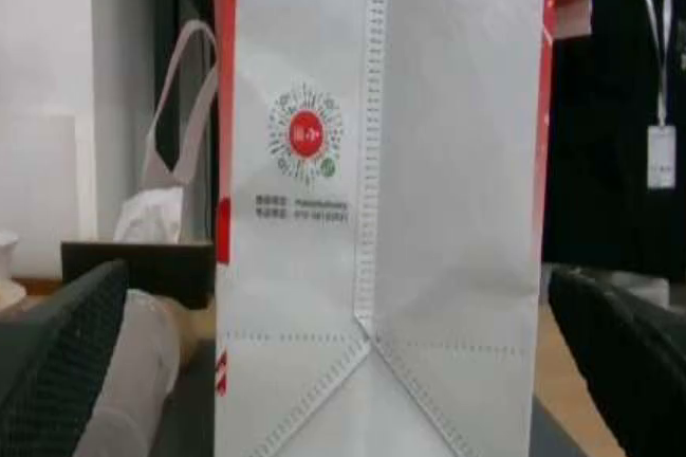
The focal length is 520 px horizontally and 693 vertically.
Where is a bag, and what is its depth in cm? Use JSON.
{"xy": [387, 53], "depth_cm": 29.0}
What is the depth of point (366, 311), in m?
0.30
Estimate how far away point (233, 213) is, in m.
0.30
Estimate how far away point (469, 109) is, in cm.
28.2
